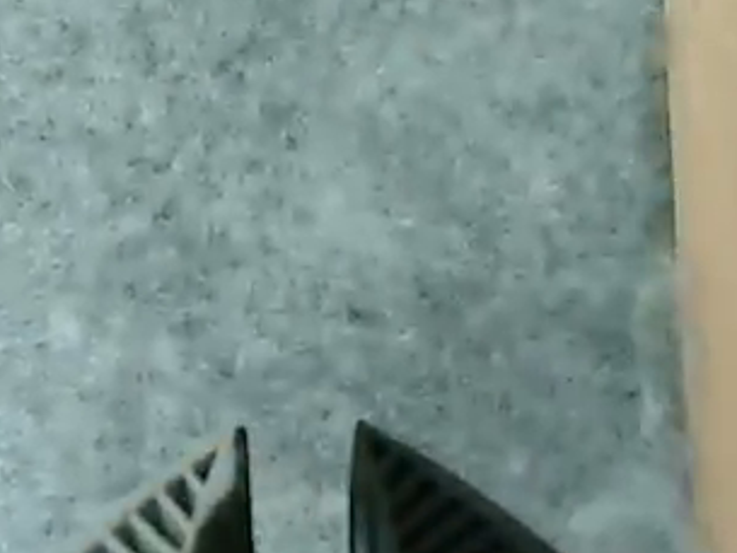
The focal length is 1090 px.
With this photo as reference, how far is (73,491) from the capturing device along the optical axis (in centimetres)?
16.2

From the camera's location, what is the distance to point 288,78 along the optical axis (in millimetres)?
164

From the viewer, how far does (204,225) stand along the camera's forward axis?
0.535 feet

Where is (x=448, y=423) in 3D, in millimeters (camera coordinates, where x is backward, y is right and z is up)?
(-157, 12, -21)

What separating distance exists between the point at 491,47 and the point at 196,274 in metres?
0.055

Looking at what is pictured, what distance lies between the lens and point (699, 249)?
146mm

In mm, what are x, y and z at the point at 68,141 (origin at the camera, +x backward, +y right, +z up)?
(-166, -45, 20)

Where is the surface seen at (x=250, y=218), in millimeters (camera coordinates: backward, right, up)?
(-162, -18, 9)

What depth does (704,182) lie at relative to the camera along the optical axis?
147 millimetres

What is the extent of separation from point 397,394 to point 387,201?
28 mm

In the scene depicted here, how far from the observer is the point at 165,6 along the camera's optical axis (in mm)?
166

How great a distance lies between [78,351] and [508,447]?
0.066 meters

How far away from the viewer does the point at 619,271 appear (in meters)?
0.156

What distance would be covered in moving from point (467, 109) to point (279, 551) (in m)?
0.070

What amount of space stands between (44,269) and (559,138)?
0.259 feet

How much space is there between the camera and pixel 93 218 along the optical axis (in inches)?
6.49

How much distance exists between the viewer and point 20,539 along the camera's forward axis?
16.2 centimetres

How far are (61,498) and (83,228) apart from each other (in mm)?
41
